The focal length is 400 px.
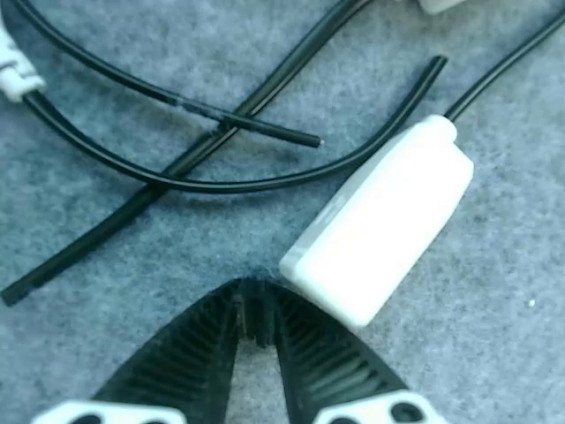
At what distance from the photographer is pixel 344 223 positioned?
0.080 metres

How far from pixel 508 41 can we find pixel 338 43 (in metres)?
0.049

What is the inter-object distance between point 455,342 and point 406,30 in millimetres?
92

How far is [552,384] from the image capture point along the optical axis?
125 millimetres

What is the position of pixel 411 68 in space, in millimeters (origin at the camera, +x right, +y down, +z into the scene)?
(33, -40, 111)

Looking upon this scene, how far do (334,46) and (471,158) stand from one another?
5.1cm

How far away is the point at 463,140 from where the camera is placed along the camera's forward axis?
0.376ft

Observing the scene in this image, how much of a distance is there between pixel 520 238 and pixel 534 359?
3.9 cm

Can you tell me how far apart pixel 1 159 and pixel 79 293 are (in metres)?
0.041

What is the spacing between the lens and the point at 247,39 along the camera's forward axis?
106 mm

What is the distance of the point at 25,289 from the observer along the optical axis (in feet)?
0.349

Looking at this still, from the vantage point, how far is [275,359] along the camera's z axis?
0.118 metres

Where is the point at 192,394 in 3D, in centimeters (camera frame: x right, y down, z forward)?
(-2.0, 3.6, 8.0)

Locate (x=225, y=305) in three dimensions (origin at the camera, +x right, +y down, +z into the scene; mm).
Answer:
(-17, 24, 103)

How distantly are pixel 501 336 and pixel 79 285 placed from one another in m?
0.125

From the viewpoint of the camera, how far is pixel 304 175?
0.109 meters

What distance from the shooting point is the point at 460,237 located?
11.8 cm

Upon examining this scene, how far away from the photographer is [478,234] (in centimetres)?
11.8
